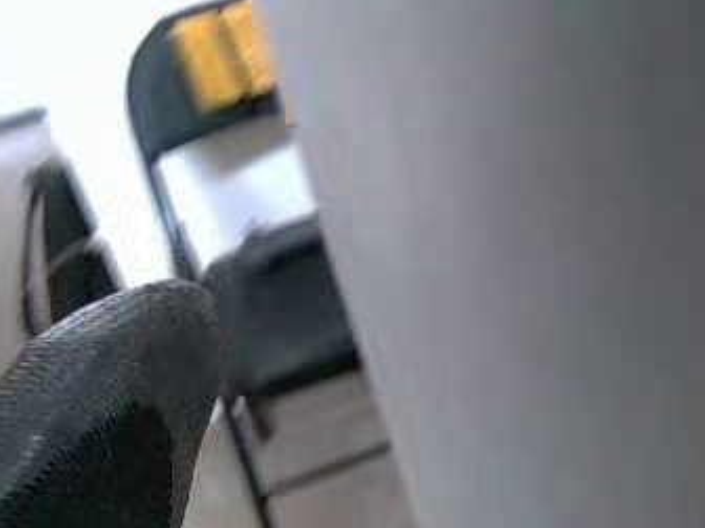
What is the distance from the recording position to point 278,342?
2.850 ft

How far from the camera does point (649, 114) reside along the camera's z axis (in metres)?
0.04

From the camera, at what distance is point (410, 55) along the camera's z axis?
5.0cm

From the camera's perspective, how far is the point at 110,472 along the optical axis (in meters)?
0.07

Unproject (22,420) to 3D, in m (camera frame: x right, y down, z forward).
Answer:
(-0.026, 0.012, 0.071)

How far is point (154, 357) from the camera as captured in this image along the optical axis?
0.275 feet

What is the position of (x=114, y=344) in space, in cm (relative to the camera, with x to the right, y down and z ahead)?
(-2.2, 0.7, 8.1)

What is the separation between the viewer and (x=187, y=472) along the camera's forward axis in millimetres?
90

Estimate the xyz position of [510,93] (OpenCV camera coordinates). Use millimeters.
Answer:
(9, -9, 45)

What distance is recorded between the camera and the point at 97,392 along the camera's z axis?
7.5cm

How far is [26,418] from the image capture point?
0.07 metres

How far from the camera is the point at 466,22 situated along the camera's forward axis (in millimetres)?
45
